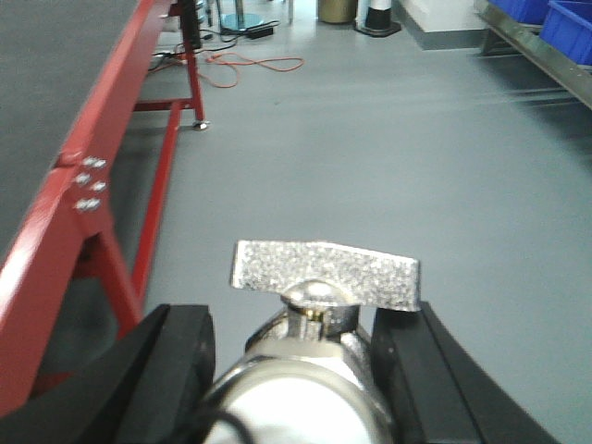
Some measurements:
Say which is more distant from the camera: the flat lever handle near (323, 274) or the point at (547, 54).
point at (547, 54)

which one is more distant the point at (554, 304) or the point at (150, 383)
point at (554, 304)

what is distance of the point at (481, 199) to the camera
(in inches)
69.8

